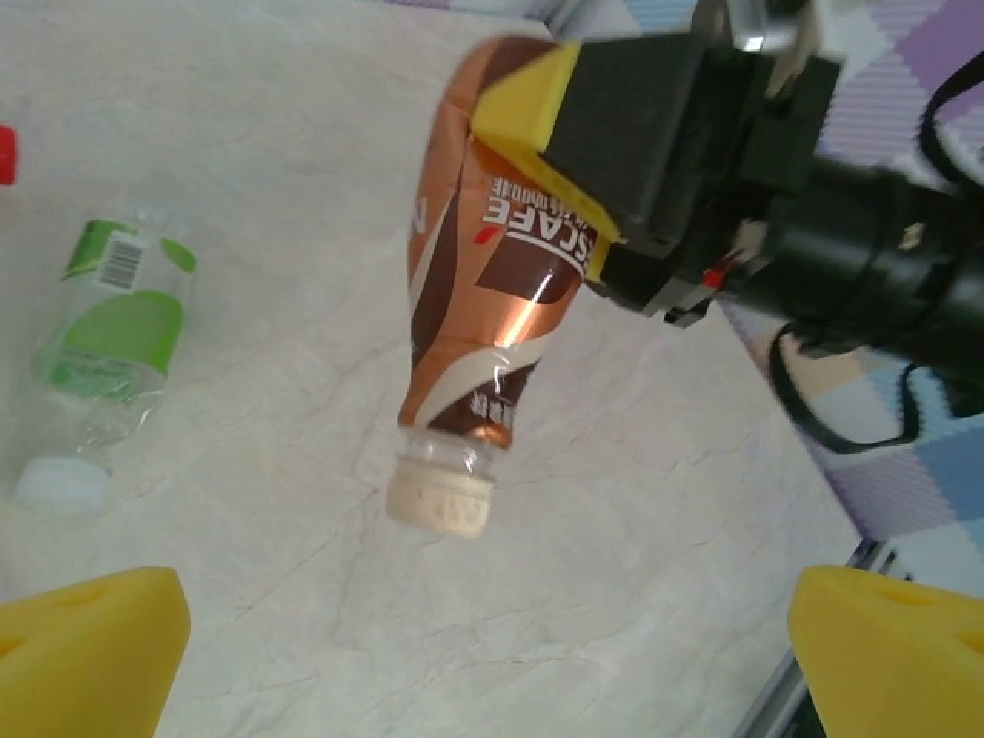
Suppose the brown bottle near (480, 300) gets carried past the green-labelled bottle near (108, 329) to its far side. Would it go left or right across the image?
left
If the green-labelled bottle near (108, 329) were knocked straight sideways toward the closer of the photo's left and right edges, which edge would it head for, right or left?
left
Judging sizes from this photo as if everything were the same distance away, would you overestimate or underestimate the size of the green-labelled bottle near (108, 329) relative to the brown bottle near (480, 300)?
underestimate
